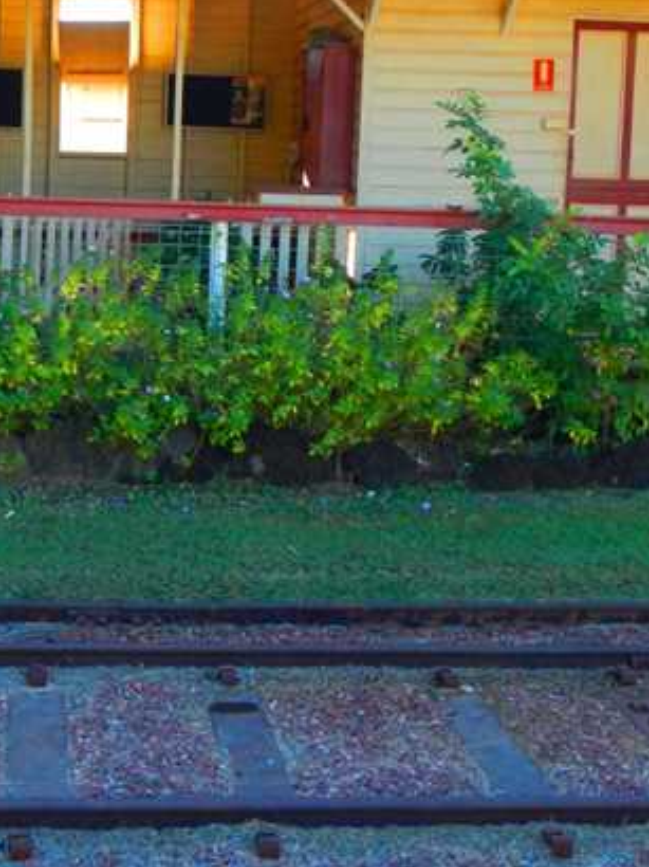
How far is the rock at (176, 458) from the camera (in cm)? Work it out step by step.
Opposite edges: (178, 428), (178, 482)
Actual size ~ 30.4 cm
Apparent size = 482 - 428 = 54 px
Focal length ~ 1480 px
Distance = focal length * actual size / apparent size = 1480 * 30.4 / 54 = 833.2 cm
